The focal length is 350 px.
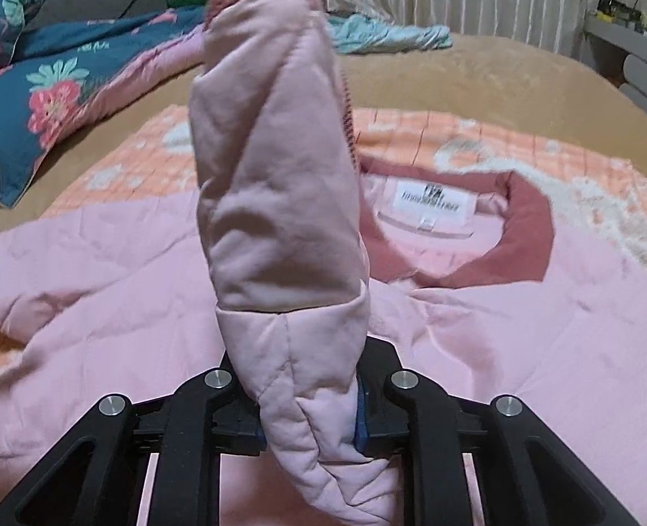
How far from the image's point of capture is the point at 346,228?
66mm

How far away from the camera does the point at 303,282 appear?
6.8cm

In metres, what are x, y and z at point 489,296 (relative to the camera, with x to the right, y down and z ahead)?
(0.118, 0.026, 0.227)

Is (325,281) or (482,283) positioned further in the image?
(482,283)

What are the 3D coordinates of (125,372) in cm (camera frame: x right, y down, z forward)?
(-12.4, 7.3, 18.8)

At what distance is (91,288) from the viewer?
0.23 meters

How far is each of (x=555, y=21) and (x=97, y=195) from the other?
277.1 cm

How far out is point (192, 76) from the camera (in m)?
0.73

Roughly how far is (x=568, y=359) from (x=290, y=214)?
22.6 centimetres

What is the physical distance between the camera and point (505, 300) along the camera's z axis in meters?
0.22

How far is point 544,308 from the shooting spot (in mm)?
217

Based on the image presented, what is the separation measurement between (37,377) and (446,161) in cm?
46.4

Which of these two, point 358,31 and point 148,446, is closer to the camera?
point 148,446

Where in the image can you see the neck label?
[431,200]

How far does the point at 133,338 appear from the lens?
8.14 inches

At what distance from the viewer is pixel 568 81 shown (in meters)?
0.72

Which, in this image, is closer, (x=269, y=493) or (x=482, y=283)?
(x=269, y=493)

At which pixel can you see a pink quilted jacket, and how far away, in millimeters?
(510,308), 220 millimeters

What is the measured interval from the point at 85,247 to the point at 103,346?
120mm
